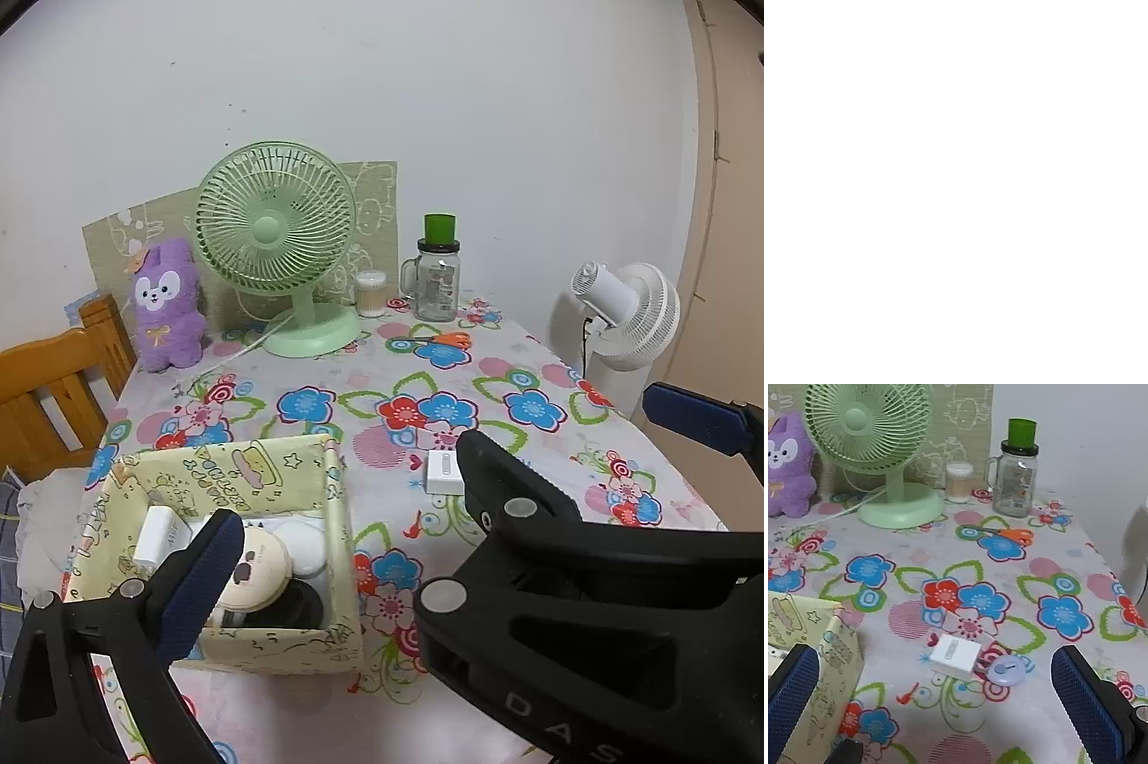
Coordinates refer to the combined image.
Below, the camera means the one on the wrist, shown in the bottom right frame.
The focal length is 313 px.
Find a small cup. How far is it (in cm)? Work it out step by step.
Position in the image: (958, 482)
Edge pixels: (959, 462), (959, 502)
Size in the image = 502 - 462 = 40 px
Actual size ~ 8.4 cm
Distance from the camera = focal length * actual size / size in the image = 313 * 8.4 / 40 = 65.7 cm
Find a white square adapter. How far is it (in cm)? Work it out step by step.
Position in the image: (954, 655)
Edge pixels: (932, 649), (975, 663)
Size in the image = sqrt((975 - 932)**2 + (663 - 649)**2) = 45 px
Actual size ~ 4.7 cm
Distance from the camera = focal length * actual size / size in the image = 313 * 4.7 / 45 = 32.7 cm
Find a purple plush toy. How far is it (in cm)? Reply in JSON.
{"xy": [784, 468], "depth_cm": 55.4}
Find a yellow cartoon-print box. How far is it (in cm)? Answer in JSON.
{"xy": [830, 672], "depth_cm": 23.8}
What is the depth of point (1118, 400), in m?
0.566
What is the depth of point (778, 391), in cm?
54.1
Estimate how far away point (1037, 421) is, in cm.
61.1
